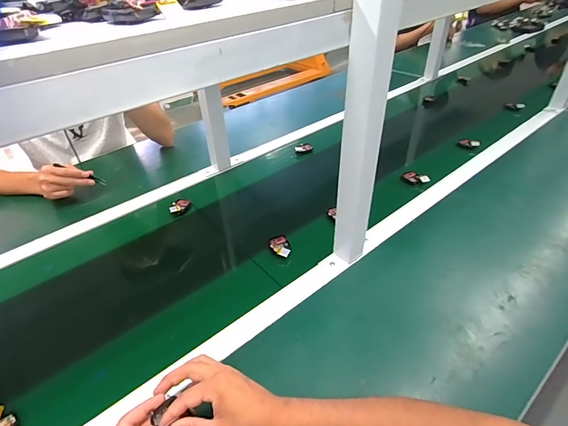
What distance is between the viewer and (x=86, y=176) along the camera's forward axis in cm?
77.0

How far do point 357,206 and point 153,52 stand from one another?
0.368 m

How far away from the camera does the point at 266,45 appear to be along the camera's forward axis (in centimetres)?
34.6

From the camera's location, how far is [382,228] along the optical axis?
171.0 centimetres

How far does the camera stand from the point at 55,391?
46.3 cm

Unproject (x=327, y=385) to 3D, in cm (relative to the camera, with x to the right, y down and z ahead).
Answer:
(5.8, 23.3, 46.6)

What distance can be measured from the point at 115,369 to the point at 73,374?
5.7 centimetres

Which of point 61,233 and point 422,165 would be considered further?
point 422,165

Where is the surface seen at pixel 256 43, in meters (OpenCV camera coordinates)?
(-0.027, -0.168, 0.338)

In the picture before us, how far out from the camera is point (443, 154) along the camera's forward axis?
131.9 cm

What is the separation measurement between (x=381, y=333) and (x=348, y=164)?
259 millimetres

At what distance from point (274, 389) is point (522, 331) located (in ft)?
1.199

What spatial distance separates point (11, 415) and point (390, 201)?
792 millimetres

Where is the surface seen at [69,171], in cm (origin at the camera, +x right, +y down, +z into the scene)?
(-47.7, -9.1, 74.4)

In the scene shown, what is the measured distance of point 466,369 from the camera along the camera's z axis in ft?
1.525

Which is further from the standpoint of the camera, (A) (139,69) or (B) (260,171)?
(B) (260,171)

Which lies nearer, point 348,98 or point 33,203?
point 348,98

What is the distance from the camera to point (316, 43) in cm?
38.6

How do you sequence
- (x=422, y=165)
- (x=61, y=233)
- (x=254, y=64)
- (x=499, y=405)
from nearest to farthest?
1. (x=254, y=64)
2. (x=499, y=405)
3. (x=61, y=233)
4. (x=422, y=165)

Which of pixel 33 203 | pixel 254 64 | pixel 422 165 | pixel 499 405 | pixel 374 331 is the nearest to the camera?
pixel 254 64

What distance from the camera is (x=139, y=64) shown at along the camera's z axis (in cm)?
27.8

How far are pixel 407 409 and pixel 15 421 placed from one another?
478 millimetres

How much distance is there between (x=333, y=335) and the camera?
51.9 centimetres
